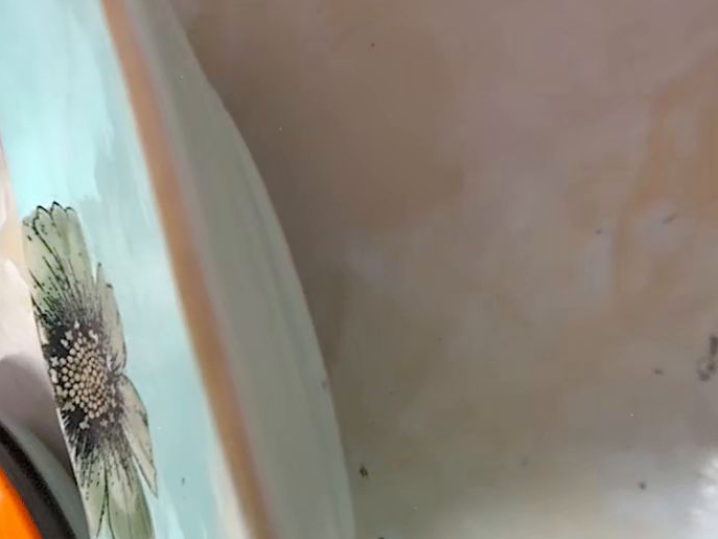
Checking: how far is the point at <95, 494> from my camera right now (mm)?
165mm
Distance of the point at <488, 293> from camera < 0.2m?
yes
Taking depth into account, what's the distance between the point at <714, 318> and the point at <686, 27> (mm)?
37mm
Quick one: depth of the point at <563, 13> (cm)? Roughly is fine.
10cm
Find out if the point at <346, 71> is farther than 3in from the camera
yes
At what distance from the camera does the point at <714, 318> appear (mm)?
98mm
